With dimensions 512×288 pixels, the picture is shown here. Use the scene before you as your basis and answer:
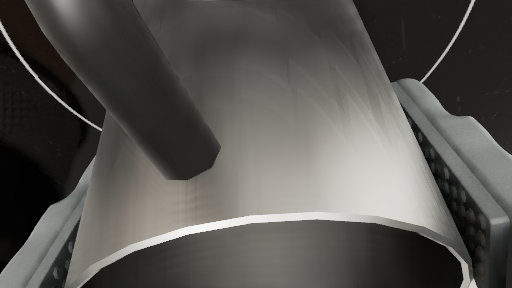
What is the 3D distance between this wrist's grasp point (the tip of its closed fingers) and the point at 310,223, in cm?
4.0

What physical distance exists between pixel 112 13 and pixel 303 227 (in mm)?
124

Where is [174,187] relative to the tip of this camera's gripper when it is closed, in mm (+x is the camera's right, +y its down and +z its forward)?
(-14, 9, -77)

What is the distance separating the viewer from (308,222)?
15.7 cm

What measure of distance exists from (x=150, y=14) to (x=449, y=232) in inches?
3.75

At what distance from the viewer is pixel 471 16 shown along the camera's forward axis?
0.624 feet

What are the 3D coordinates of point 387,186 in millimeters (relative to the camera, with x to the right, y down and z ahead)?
(23, 7, 71)

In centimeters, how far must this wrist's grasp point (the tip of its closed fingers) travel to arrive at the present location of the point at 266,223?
3.8

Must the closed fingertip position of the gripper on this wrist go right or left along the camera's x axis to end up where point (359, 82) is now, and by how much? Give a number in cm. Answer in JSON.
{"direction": "right", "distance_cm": 2.3}

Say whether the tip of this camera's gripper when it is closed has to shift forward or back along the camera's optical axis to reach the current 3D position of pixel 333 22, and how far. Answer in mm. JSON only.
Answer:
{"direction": "back", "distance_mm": 39}

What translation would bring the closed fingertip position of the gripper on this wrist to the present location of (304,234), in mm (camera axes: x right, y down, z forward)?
(18, 37, 9)

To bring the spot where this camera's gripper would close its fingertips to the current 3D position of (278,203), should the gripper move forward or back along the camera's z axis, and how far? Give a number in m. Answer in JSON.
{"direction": "back", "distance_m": 0.083}

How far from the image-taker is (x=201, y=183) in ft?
0.222

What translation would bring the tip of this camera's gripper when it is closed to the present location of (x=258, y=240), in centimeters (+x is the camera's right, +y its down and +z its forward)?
(0.0, 4.0, 1.1)

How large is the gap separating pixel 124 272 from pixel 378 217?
0.085m

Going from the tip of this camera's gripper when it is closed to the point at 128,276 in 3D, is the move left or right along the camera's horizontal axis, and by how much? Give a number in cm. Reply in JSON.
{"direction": "left", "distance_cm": 3.9}

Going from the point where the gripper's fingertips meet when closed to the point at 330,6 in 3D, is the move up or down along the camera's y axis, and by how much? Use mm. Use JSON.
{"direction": "up", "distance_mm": 36}

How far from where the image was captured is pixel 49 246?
0.100m

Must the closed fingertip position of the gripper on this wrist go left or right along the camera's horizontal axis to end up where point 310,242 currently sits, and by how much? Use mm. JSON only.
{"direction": "right", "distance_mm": 20}

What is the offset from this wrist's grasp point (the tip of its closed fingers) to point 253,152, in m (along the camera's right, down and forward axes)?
(-0.001, 0.004, -0.076)
